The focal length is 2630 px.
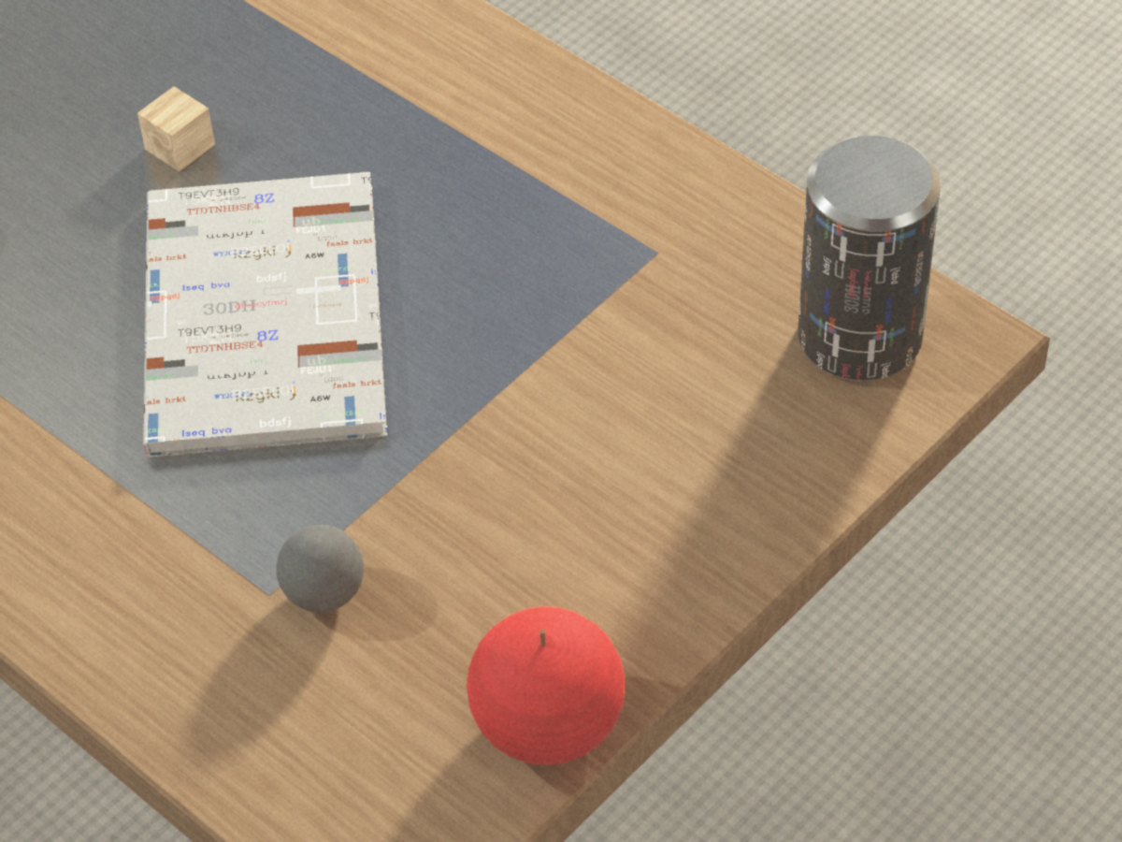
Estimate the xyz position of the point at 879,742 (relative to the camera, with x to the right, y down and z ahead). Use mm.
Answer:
(258, 260, 2125)

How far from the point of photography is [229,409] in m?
1.363

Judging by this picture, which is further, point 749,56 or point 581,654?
point 749,56

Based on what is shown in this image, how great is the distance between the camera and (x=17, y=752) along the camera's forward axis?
2.144 meters

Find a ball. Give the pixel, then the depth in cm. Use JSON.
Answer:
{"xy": [320, 568], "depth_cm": 126.3}

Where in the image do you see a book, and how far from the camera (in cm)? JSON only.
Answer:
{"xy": [262, 315], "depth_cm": 140.4}

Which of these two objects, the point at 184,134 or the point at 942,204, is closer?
the point at 184,134

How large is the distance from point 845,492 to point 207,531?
32.4 centimetres

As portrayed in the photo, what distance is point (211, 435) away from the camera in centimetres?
135.2

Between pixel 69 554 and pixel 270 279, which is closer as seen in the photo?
pixel 69 554

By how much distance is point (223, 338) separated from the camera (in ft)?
4.575

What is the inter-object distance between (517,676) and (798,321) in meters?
0.295

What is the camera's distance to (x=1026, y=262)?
96.61 inches

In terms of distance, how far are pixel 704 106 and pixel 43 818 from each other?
0.976m

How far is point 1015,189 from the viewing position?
2.514m

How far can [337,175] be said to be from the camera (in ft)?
4.820

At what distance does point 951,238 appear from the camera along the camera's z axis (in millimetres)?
2476

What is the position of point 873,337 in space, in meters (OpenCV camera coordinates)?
(0.160, -0.043, 1.346)

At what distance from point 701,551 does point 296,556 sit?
20.3cm
